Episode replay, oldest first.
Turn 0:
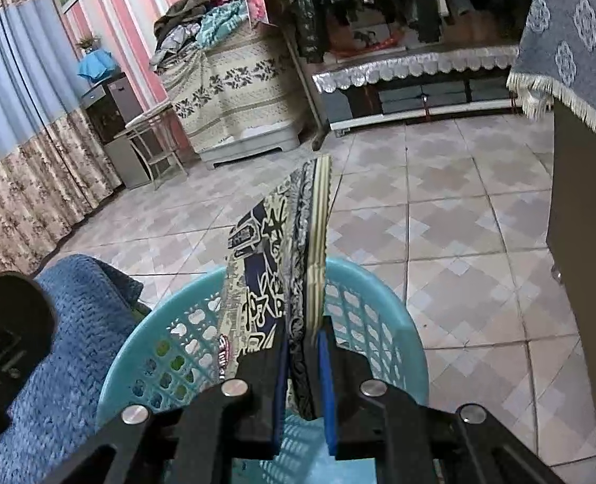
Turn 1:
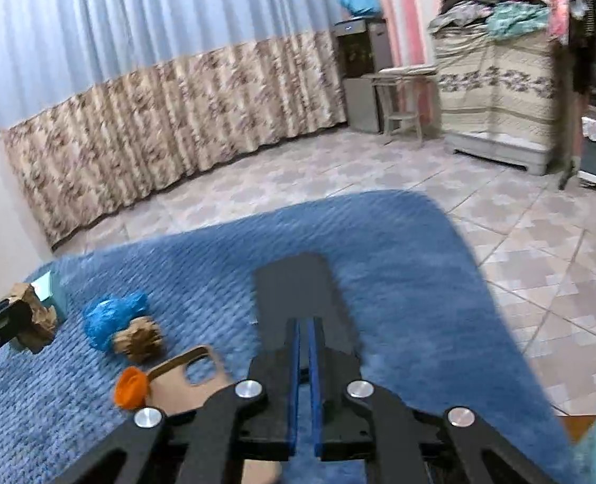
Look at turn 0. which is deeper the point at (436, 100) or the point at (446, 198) point at (436, 100)
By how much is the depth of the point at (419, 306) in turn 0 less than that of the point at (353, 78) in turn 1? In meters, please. 1.75
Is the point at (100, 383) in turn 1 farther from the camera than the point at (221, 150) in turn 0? no
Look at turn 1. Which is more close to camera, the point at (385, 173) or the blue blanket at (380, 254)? blue blanket at (380, 254)
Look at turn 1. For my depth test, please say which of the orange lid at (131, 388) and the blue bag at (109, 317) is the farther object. blue bag
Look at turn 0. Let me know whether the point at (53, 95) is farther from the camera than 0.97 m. yes
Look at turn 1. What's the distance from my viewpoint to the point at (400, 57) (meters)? 2.34
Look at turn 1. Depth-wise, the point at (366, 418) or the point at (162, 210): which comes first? point at (366, 418)
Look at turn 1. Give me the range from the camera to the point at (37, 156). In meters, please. 1.65
